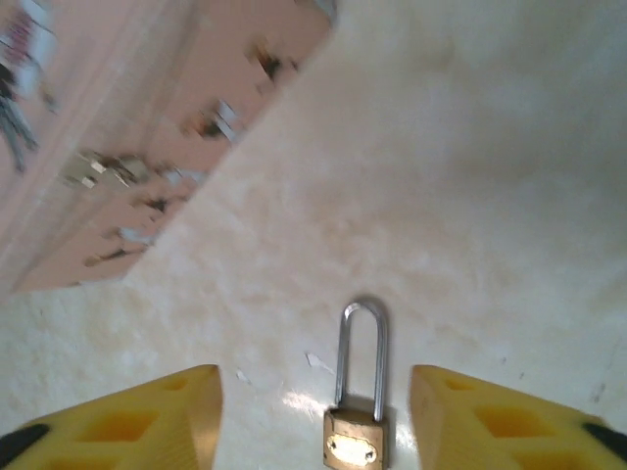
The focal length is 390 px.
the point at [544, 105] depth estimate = 5.7 inches.
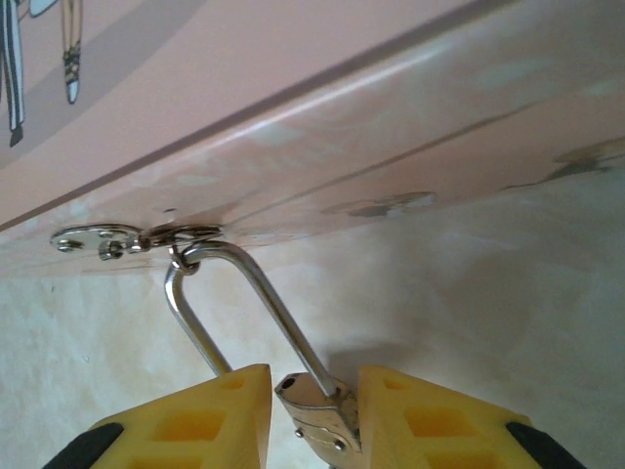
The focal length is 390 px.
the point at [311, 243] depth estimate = 5.5 inches.
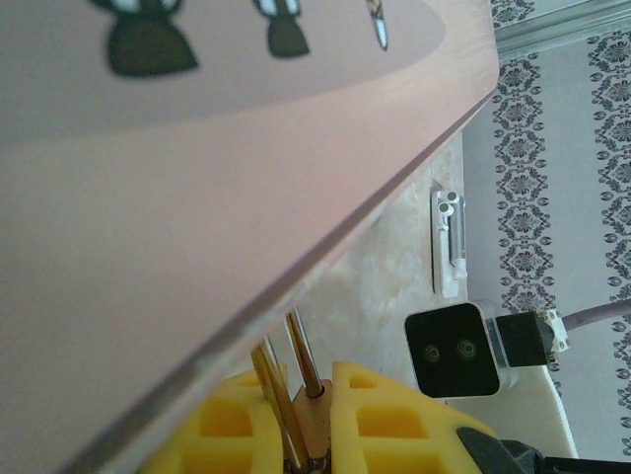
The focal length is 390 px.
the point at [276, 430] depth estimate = 2.4 inches.
